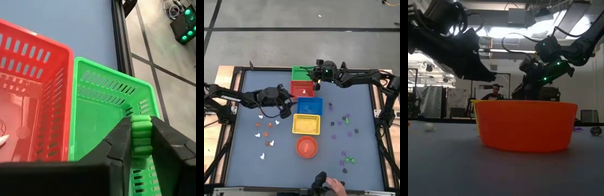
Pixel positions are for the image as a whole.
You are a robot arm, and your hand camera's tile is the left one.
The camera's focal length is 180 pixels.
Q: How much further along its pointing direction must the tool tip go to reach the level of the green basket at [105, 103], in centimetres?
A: 13.2 centimeters
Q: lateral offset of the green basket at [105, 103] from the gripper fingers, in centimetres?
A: left: 3.2 centimeters
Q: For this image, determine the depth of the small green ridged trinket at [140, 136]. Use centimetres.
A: 9.6 centimeters
